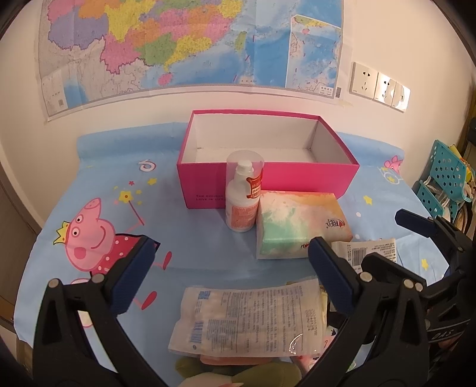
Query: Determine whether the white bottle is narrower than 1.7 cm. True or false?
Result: False.
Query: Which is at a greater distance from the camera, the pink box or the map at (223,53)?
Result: The pink box, by depth.
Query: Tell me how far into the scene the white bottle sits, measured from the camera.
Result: Depth: 21.1 cm.
